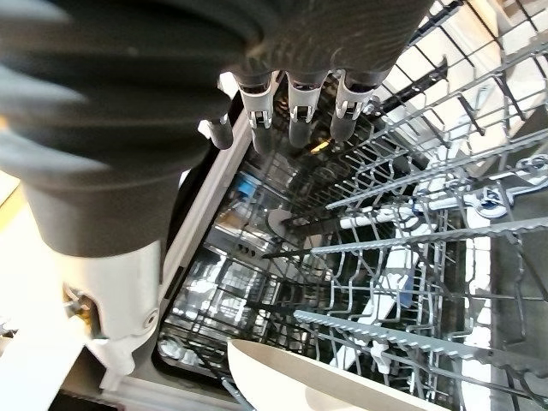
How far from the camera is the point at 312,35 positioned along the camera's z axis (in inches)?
2.60

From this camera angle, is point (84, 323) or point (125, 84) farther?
point (84, 323)

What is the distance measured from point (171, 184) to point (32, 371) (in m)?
0.156

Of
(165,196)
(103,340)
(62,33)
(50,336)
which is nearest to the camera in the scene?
(62,33)

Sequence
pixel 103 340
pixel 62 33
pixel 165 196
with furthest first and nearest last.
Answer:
1. pixel 103 340
2. pixel 165 196
3. pixel 62 33

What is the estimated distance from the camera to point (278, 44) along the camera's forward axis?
67 millimetres

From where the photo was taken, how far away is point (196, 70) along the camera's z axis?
5.2 centimetres

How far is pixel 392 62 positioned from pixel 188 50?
0.222 feet

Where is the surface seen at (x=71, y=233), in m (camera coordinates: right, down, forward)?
(-0.045, 0.003, 0.064)

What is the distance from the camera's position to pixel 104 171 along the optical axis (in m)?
0.051

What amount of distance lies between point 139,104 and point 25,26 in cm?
1.7

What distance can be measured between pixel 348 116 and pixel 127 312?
0.165 m

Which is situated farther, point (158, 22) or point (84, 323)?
point (84, 323)

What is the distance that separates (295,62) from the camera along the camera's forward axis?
2.95 inches

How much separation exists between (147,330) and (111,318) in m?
0.022

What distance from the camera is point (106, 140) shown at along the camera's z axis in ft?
0.165

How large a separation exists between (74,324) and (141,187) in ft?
0.213

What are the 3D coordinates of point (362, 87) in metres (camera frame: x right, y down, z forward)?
(0.050, -0.064, 0.133)

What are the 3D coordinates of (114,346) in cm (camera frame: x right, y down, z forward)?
(-5.8, 5.1, 10.8)

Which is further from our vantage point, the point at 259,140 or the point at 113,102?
the point at 259,140

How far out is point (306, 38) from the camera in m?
0.067

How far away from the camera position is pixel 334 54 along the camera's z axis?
0.242 ft

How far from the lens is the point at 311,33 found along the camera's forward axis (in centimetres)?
6.6
